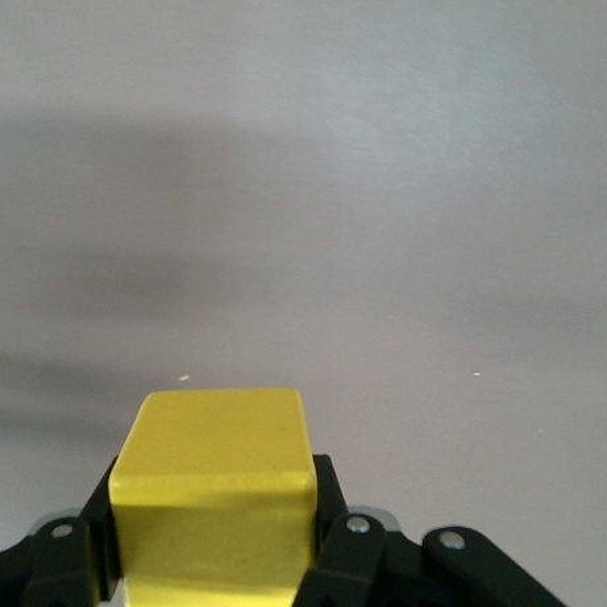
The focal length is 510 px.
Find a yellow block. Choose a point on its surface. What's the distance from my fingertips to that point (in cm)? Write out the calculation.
Where the fingertips would meet: at (222, 478), depth ≈ 16.4 cm
Yellow block: at (213, 481), depth ≈ 11.7 cm
Ahead = object depth - fingertip depth = 11.7 - 16.4 = -4.7 cm
Right of the fingertips ≈ 0.1 cm
Down from the fingertips ≈ -1.7 cm
Total distance = sqrt(ahead^2 + right^2 + down^2) = sqrt((-4.7)^2 + 0.1^2 + (-1.7)^2) = 5.0 cm
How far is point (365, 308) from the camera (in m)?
0.407
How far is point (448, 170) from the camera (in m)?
0.371
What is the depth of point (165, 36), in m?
0.351
